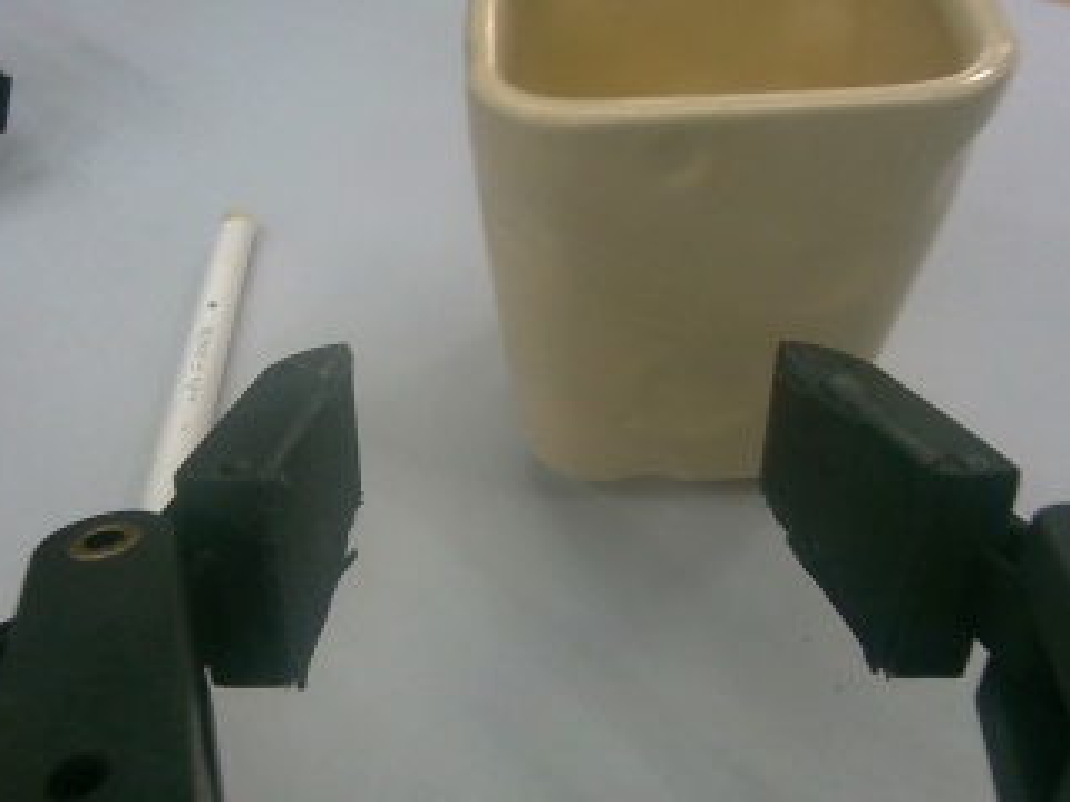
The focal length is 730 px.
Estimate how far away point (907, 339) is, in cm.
21.1
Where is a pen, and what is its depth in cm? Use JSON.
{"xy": [205, 359], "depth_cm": 21.7}
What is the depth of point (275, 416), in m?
0.081
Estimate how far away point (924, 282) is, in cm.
22.3
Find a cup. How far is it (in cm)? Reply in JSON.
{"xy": [723, 235], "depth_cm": 11.5}
